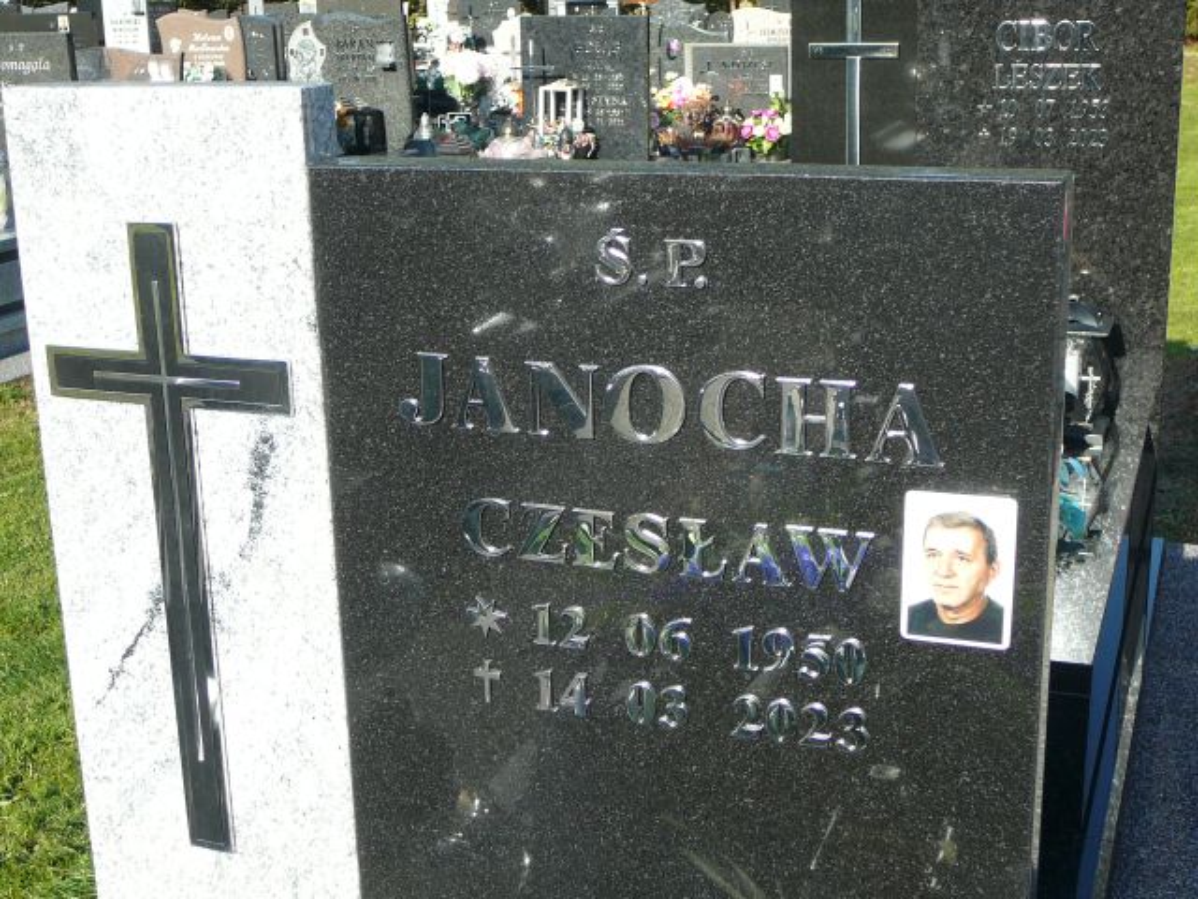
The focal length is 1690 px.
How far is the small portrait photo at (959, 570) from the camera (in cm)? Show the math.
Opposite edges: (959, 493), (959, 645)
Physical span ≈ 12.7 cm
Span in the image = 645 − 493 = 152 px
Distance from the camera = focal length × physical span ÷ span in the image = 1690 × 12.7 ÷ 152 = 141.2 cm
